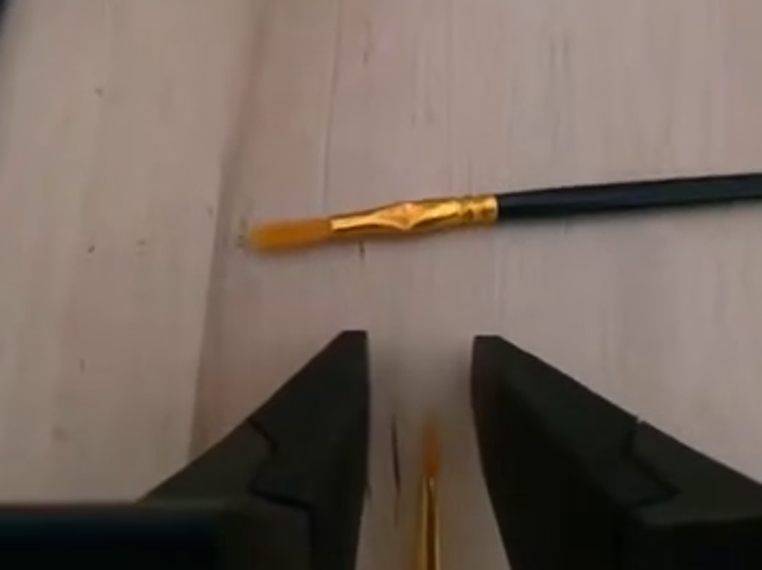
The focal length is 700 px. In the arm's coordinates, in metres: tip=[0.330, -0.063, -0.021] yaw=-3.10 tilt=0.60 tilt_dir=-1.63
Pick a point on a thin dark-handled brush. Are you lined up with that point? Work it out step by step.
Thin dark-handled brush: pixel (428, 214)
Spot straight below the gripper: (424, 372)
Gap right in the picture ≈ -0.002 m
Gap up in the picture ≈ 0.020 m
Picture right, in the arm's axes = (cos(yaw), sin(yaw)) = (cos(-3.10), sin(-3.10)) = (-0.999, -0.042)
Picture up, in the arm's axes = (-sin(yaw), cos(yaw)) = (0.042, -0.999)
Move = gap right × picture right + gap up × picture up = -0.002 × (-0.999, -0.042) + 0.020 × (0.042, -0.999) = (0.003, -0.020) m
Target = tip + move = (0.330, -0.063) + (0.003, -0.020) = (0.333, -0.083) m
Length of the move = √(0.003² + (-0.020)²) = 0.02022 m
Lined up (within 0.02 m)? 0.02022 ≥ 0.02, so no
